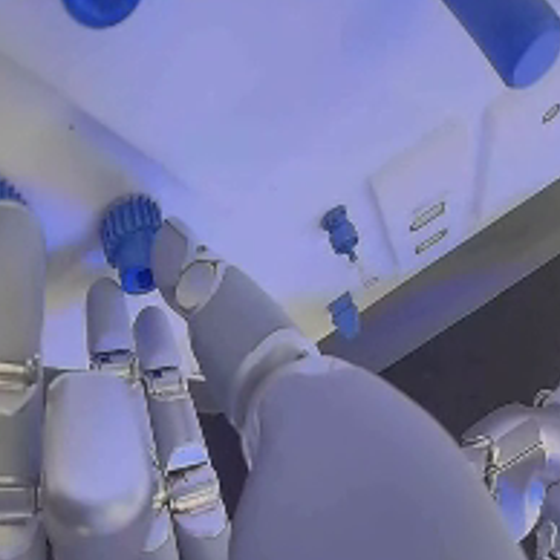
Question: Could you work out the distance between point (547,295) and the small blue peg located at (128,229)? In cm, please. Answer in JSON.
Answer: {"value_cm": 80.6}

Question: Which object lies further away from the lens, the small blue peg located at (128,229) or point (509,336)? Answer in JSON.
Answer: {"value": "point (509,336)"}

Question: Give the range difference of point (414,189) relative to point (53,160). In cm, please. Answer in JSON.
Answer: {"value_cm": 11.0}

